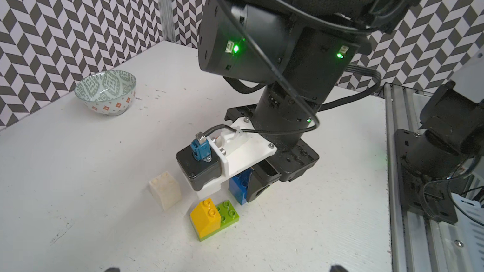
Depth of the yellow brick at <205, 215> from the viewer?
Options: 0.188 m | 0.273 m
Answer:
0.273 m
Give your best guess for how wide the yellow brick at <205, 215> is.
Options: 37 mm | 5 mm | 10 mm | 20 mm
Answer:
37 mm
